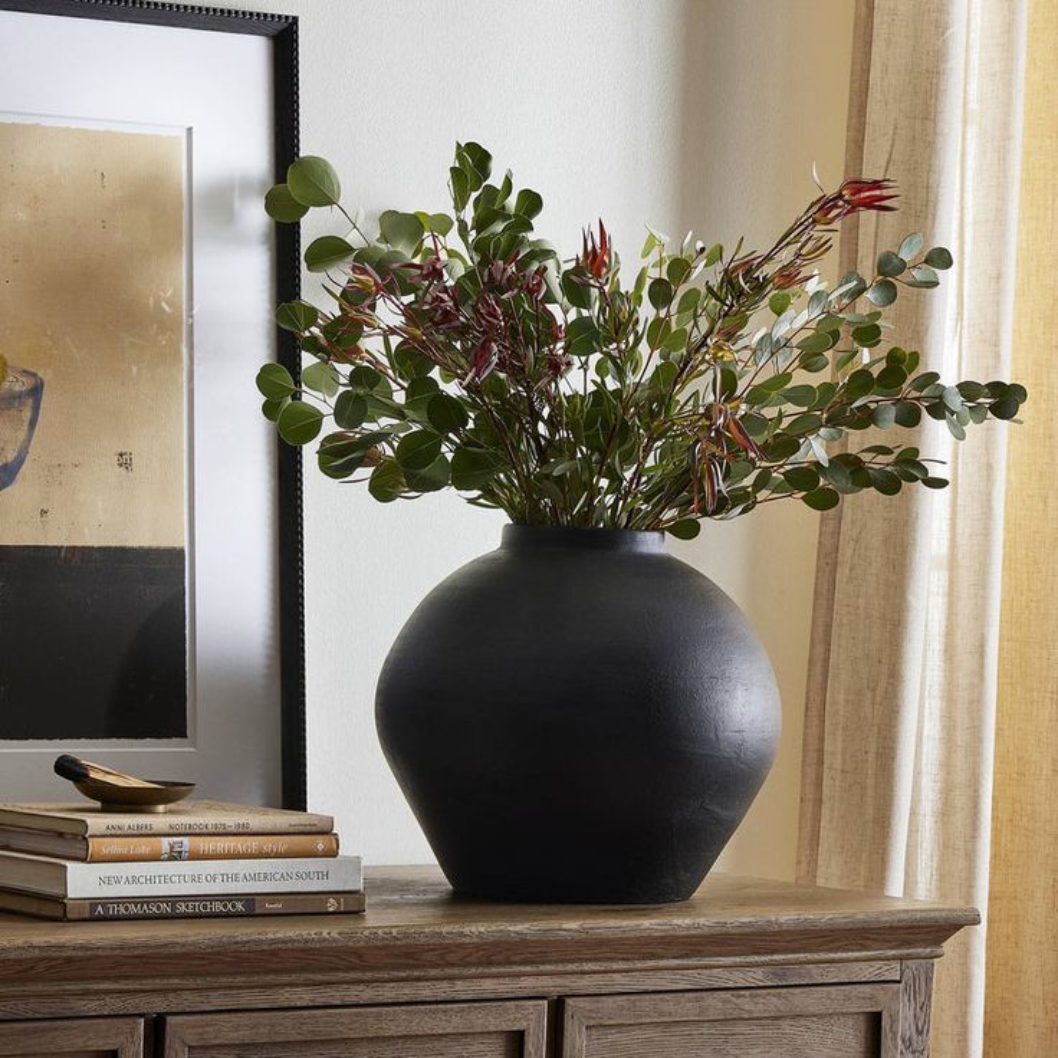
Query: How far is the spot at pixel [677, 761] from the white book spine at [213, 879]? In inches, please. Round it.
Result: 16
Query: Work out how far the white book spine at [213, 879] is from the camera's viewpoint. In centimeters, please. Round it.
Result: 215
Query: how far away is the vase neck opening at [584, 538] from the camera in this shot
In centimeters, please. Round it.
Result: 232
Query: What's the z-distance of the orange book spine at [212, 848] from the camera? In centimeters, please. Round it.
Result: 215
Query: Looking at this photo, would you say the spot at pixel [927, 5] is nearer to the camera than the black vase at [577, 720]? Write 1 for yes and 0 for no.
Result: 0
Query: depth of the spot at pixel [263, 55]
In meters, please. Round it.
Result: 2.67
